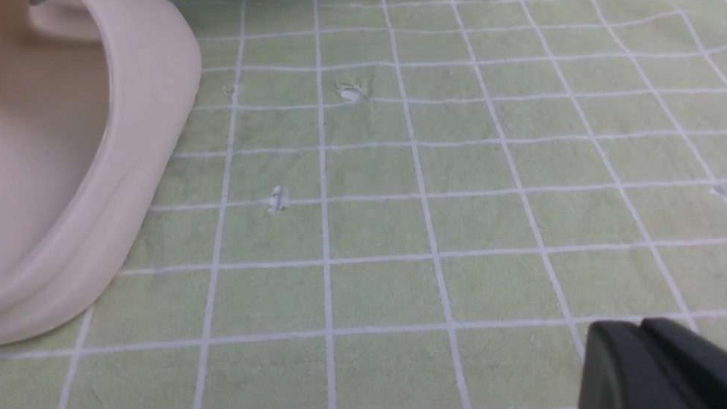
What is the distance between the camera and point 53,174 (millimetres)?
Looks like 318 millimetres.
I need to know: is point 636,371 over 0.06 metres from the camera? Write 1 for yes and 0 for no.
1
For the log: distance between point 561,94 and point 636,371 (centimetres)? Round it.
Straight line: 33 centimetres.
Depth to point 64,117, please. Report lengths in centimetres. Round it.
Approximately 35 centimetres.
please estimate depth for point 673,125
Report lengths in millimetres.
Around 373 millimetres.
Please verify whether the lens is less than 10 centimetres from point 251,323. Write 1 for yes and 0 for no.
0
